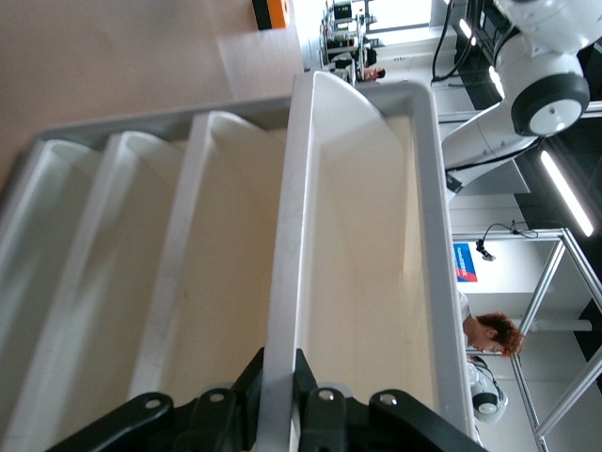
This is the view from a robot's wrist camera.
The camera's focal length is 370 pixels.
Distance to the spot at pixel (103, 280) exceeds distance to the thin wall located at (279, 377) by how much in centimetres? Tell me briefly. Answer: by 8.6 cm
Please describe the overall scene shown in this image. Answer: The image, which appears rotated sideways, shows a pale container divided into several long compartments, with the black fingers of a gripper positioned on either side of one divider. A white robotic arm, a metal frame and bright ceiling lights are visible on the right. People are partly visible in the background, including one with reddish hair.
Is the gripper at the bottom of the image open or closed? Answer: Nearly closed, around a divider
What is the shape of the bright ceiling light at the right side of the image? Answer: A long, straight bar
